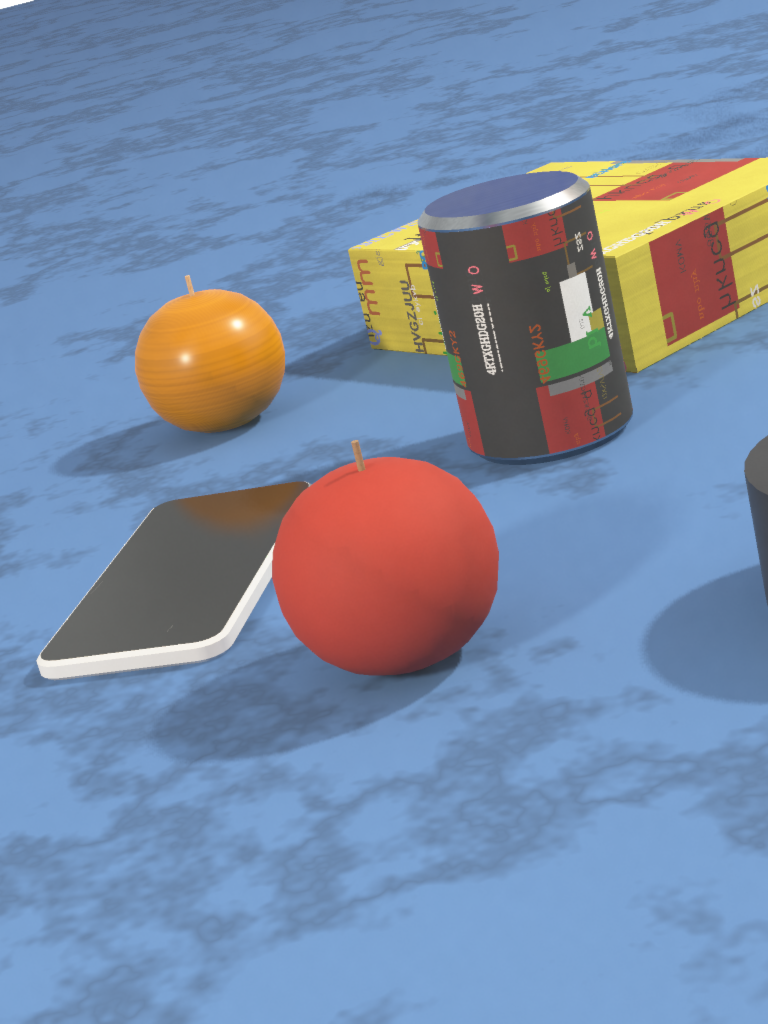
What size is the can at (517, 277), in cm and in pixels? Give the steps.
Actual size ≈ 12.4 cm
Endpoints: (498, 179), (554, 460)
Apparent size = √((554 − 498)² + (460 − 179)²) = 287 px
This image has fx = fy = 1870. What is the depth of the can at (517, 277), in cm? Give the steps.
Depth = focal length × actual size / apparent size = 1870 × 12.4 / 287 = 80.8 cm
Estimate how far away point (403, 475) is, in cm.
61.3
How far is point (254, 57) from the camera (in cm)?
249.6
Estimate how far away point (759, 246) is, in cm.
92.5
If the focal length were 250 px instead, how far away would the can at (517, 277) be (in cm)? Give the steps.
Depth = focal length × actual size / apparent size = 250 × 12.4 / 287 = 10.8 cm
